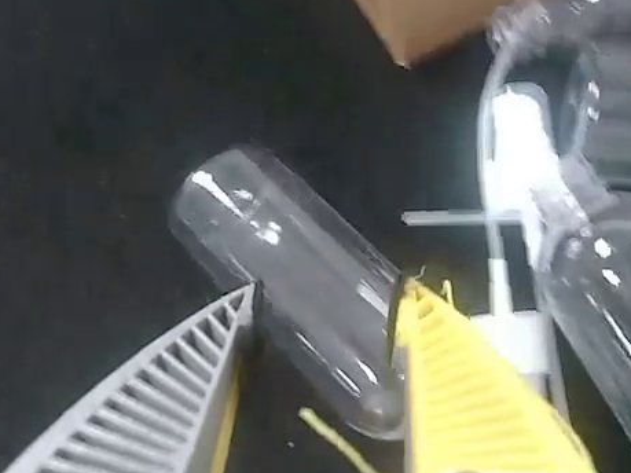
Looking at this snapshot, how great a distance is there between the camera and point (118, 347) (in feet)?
0.767

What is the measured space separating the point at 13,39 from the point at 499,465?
30.3 cm

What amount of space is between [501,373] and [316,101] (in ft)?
0.546

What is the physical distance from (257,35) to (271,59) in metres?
0.015

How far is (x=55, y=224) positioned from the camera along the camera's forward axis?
0.259 m

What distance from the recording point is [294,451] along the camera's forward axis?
0.206 m

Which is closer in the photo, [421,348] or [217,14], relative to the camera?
[421,348]

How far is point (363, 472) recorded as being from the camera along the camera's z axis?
0.652ft

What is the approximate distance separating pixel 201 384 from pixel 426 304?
0.155 feet

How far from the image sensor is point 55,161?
270 mm

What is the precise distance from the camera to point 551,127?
215 millimetres

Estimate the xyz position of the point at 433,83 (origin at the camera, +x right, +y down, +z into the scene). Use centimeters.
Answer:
(4.6, -5.9, 23.8)

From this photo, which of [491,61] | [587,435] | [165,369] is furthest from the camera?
[491,61]

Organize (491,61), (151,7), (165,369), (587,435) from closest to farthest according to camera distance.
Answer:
(165,369) → (587,435) → (491,61) → (151,7)

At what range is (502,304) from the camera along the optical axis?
0.202 meters

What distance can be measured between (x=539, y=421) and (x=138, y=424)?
0.192ft

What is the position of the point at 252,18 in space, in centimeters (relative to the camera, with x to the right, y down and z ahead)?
(-2.8, -9.5, 27.0)

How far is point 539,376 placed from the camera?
188mm

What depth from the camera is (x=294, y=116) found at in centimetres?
24.8

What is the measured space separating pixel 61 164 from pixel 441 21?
0.168 metres

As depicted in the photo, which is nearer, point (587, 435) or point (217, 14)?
point (587, 435)

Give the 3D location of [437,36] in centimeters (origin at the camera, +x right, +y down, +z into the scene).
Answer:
(4.5, -7.3, 22.5)

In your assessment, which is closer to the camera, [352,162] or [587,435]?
[587,435]
